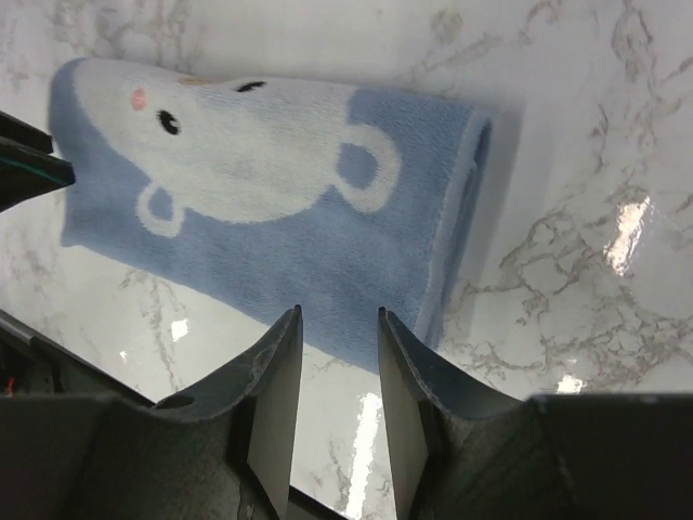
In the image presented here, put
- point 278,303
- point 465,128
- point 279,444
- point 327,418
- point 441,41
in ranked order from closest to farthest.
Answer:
1. point 279,444
2. point 465,128
3. point 441,41
4. point 278,303
5. point 327,418

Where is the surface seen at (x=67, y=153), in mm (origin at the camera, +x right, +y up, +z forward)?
(-173, 67, 262)

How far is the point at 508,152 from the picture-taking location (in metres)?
0.171

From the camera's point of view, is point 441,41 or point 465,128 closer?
point 465,128

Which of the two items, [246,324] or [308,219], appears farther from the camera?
[246,324]

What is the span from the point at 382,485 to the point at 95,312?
268 mm

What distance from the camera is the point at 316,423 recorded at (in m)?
0.261

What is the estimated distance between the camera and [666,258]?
154 mm

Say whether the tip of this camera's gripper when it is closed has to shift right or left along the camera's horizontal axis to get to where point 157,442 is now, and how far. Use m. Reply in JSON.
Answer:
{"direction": "left", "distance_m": 0.017}

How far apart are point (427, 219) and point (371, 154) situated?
0.111 feet

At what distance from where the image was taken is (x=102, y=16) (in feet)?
0.859

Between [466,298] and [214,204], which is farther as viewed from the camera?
[214,204]

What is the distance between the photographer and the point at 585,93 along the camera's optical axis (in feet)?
0.504

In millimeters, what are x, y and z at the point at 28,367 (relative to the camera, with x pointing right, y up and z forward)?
(-314, -106, 416)

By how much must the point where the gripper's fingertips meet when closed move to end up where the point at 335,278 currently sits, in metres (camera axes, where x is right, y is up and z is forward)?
(-0.002, 0.012, 0.048)

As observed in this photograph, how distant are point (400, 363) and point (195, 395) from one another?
4.4 cm

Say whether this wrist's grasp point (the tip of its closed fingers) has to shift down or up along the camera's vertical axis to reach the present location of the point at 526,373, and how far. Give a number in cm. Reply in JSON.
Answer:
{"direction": "down", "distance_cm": 3.0}

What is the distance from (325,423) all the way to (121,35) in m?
0.269

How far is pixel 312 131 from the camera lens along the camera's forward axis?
17.7cm

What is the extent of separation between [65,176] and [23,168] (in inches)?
0.85

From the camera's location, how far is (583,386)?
0.589 feet

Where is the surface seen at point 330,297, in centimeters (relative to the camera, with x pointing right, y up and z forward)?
(-0.6, -1.7, 20.0)

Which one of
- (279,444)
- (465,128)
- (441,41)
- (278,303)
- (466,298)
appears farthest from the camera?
(278,303)

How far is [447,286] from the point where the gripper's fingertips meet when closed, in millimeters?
64

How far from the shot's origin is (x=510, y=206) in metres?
0.176

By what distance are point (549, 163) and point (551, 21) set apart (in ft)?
0.167

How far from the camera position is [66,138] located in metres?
0.255
